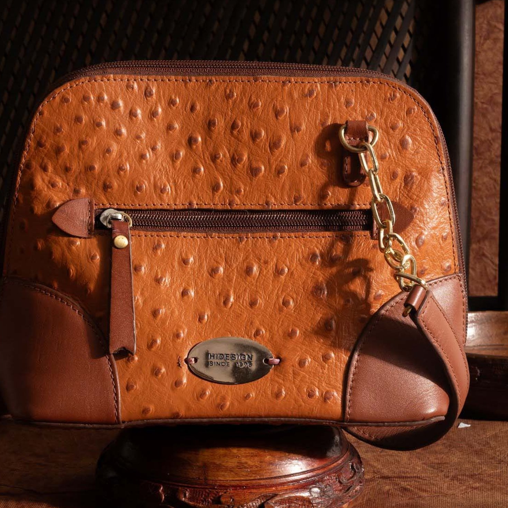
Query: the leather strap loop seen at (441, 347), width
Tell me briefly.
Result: 1.5 cm wide.
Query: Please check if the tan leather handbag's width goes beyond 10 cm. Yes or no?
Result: yes
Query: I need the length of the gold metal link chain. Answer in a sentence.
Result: I'd put the gold metal link chain at 9.3 cm.
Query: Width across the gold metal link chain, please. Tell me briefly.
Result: Probably around 1.1 cm.
